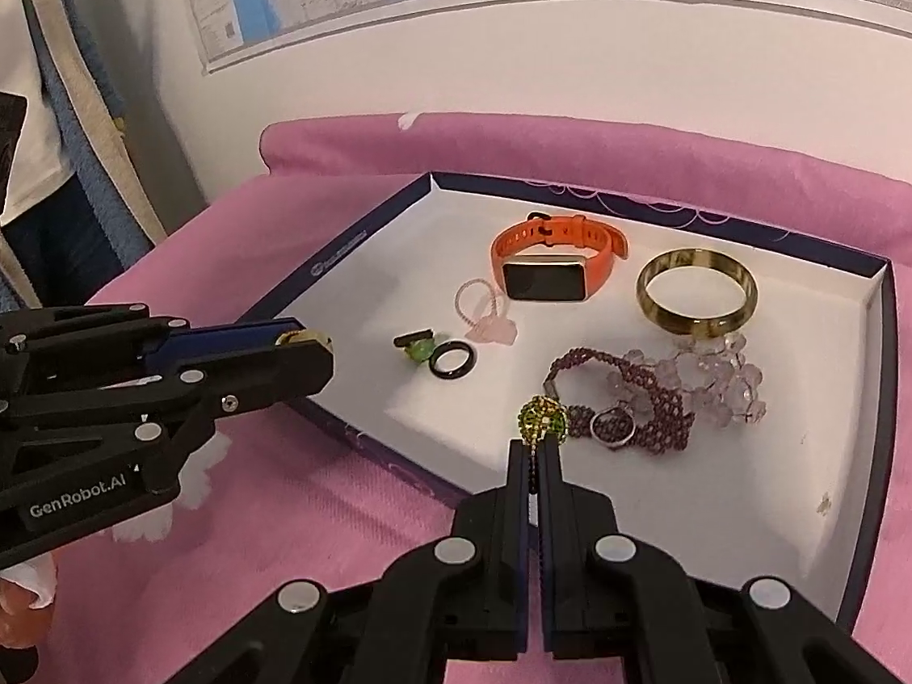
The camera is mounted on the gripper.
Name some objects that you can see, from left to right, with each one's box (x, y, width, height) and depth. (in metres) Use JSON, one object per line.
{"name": "shallow white tray", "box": [279, 181, 617, 443], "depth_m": 0.158}
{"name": "orange smart watch", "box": [490, 213, 138, 89], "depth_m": 0.243}
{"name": "brown braided bracelet", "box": [544, 347, 151, 108], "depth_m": 0.183}
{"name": "brown bangle bracelet", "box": [637, 249, 122, 89], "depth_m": 0.223}

